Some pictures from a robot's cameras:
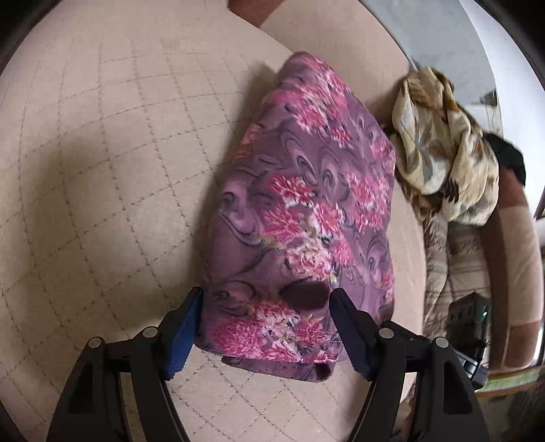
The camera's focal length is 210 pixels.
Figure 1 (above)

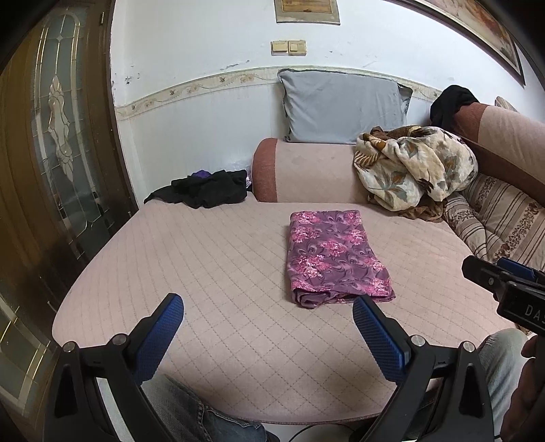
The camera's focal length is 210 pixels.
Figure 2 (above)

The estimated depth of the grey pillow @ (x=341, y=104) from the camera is 30.4 inches.
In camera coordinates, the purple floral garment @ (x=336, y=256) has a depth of 17.9 inches.
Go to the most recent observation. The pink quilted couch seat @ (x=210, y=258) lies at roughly 21.3 inches from the camera.
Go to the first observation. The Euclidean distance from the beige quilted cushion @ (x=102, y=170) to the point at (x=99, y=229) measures 1.4 inches.
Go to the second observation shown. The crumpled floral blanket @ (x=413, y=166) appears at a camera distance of 22.5 inches.
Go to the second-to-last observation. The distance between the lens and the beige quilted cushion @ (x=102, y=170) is 3.6 inches.
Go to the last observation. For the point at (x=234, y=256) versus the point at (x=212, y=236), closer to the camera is the point at (x=234, y=256).
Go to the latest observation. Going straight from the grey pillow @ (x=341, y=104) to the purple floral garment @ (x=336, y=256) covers 28.7 inches.
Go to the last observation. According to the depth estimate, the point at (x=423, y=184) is 22.7 inches from the camera.
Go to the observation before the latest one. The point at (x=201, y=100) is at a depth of 5.7 inches.
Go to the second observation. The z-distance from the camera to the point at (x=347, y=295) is 15.9 inches.
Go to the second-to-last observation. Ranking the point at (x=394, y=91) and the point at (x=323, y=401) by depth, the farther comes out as the point at (x=394, y=91).
